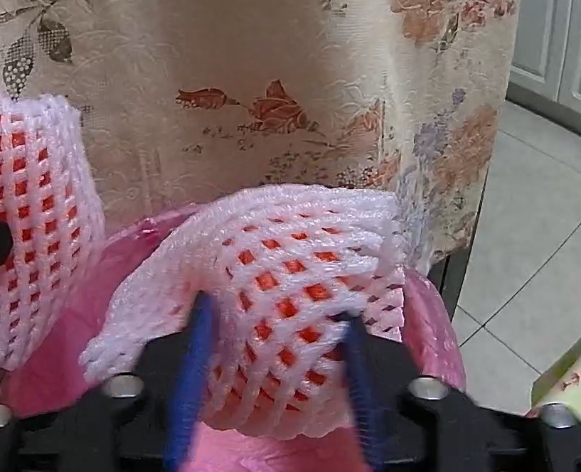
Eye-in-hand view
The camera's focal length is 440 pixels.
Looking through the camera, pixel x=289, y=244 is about 127 mm away.
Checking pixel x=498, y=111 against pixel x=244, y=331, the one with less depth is pixel x=244, y=331.
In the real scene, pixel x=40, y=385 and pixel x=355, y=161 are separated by 267 mm, point to point.
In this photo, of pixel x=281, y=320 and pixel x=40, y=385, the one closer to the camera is pixel x=281, y=320.
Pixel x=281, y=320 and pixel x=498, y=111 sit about 480 mm from each other.
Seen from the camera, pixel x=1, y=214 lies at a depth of 144 mm.
